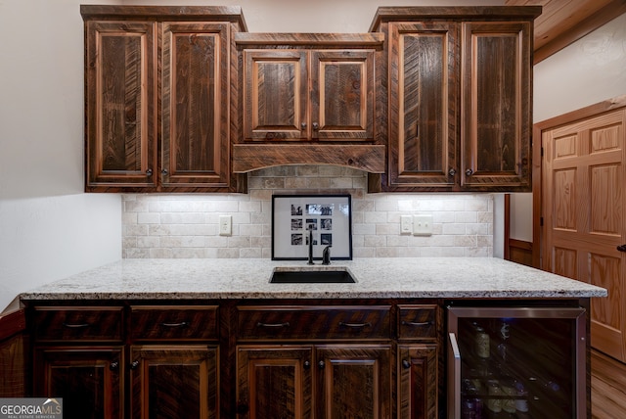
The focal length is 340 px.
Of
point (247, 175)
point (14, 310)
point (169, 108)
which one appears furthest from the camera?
point (247, 175)

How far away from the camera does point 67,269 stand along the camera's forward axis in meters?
1.74

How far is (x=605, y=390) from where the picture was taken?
2.48 meters

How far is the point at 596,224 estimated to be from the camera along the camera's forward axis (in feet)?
10.2

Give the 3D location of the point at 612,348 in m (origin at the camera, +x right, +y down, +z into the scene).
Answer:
(2.63, 1.22, 2.95)

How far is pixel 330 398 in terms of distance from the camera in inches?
59.2

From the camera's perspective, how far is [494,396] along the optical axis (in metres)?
1.61

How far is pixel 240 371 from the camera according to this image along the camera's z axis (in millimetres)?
1506

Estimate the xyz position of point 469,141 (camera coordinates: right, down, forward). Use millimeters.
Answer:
(881, -381, 1881)

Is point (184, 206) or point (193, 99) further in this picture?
point (184, 206)

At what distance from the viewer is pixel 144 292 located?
1.47m

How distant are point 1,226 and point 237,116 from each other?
3.76 ft

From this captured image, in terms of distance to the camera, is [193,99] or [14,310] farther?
[193,99]

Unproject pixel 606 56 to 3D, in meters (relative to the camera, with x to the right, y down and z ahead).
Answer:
(2.54, -1.32, 2.90)

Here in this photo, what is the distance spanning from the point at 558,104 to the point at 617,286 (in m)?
1.87

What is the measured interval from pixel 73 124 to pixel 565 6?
12.2 feet

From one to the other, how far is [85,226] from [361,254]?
5.41 feet

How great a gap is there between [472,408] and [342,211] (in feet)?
4.11

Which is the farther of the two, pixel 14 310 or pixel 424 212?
pixel 424 212

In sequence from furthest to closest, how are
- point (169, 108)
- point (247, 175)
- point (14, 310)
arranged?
point (247, 175) → point (169, 108) → point (14, 310)

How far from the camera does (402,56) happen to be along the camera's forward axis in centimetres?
186

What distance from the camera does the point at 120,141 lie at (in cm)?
186

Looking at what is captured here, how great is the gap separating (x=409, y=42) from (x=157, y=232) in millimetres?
1927
